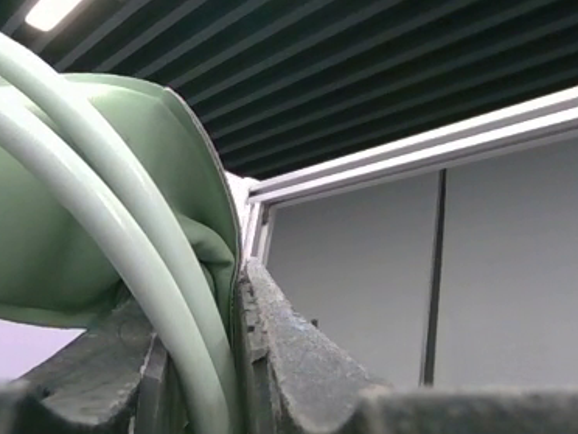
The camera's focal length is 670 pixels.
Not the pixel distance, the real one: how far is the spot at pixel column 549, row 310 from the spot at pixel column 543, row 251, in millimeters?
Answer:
~274 mm
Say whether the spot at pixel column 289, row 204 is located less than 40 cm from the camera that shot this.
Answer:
No
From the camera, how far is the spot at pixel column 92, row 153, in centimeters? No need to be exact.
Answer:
~10 cm
